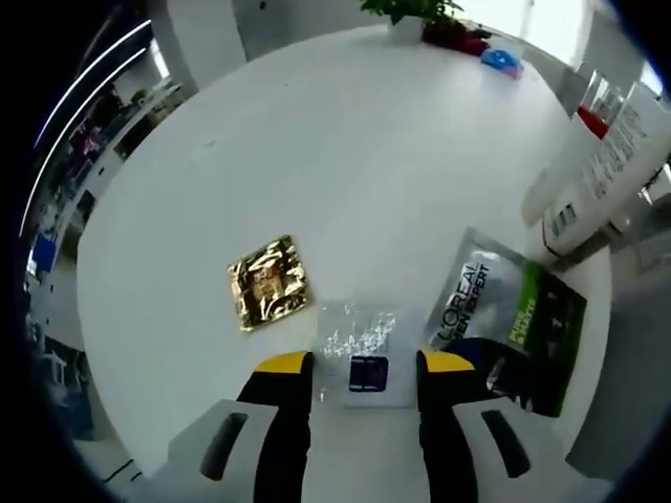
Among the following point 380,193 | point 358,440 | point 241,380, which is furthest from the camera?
point 380,193

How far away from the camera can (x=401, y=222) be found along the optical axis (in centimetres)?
17.8

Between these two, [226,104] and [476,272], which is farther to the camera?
[226,104]

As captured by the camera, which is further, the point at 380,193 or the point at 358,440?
the point at 380,193

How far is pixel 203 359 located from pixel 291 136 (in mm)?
265

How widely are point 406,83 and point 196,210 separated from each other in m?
0.392

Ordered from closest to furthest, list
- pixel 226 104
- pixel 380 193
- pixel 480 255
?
pixel 480 255
pixel 380 193
pixel 226 104

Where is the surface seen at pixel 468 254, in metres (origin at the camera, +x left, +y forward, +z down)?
(-0.088, 0.161, -0.004)

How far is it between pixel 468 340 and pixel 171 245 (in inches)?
12.10

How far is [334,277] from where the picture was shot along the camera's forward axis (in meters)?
0.163

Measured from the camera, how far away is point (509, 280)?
0.485 feet

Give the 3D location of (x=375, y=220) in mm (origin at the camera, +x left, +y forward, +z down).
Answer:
(-16, 181, -32)

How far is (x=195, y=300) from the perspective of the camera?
163mm

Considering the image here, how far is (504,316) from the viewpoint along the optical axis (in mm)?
137

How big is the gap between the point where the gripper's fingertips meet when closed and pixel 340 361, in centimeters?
1.2

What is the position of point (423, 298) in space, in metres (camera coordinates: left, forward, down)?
(-0.047, 0.152, 0.028)

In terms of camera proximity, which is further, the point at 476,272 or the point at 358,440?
the point at 476,272

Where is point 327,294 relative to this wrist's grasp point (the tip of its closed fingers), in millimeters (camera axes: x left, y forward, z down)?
(18, 34, -25)

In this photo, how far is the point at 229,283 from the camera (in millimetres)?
167

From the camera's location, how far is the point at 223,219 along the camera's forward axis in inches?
7.72

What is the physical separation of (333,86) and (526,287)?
0.411 meters

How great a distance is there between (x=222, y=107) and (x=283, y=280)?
0.461 metres

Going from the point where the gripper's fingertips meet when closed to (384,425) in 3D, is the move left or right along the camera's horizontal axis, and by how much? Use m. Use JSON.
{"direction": "right", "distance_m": 0.021}

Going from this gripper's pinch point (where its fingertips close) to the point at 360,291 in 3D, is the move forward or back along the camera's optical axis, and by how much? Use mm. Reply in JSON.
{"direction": "forward", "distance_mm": 33}

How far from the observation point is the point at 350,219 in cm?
18.3

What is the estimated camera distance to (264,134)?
0.253 m

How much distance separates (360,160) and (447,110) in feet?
0.595
